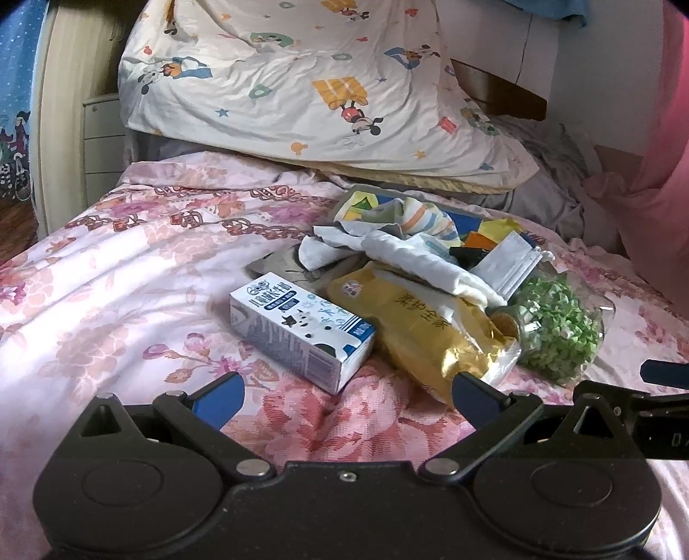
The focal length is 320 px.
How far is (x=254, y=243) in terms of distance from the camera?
0.400 metres

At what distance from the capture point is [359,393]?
0.219 m

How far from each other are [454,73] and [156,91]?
84.5 centimetres

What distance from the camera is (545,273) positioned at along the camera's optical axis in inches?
13.20

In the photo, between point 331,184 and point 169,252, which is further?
point 331,184

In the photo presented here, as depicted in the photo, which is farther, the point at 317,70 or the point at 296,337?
the point at 317,70

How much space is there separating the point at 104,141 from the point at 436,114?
1.055 metres

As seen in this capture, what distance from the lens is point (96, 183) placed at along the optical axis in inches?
33.04

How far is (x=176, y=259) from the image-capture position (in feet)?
1.062

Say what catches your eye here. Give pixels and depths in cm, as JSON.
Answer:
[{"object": "white folded cloth", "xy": [414, 263], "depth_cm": 25.9}, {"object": "pink floral sheet", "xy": [129, 276], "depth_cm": 26.7}, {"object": "cartoon-print pillow", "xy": [302, 86], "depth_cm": 58.9}, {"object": "small milk carton", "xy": [302, 332], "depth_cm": 23.0}, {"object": "gold foil pouch", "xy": [435, 336], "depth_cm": 22.5}]

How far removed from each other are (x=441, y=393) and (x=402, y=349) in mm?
43

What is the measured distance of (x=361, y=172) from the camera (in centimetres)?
64.5

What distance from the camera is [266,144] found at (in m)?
0.580

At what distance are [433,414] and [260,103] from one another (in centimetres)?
65.2

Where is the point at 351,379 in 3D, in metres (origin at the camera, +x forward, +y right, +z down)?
(0.241, 0.002, 0.062)

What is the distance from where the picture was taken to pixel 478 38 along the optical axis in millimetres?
1051

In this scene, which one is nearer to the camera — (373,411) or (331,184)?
(373,411)

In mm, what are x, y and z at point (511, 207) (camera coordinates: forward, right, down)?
(676, 386, -212)
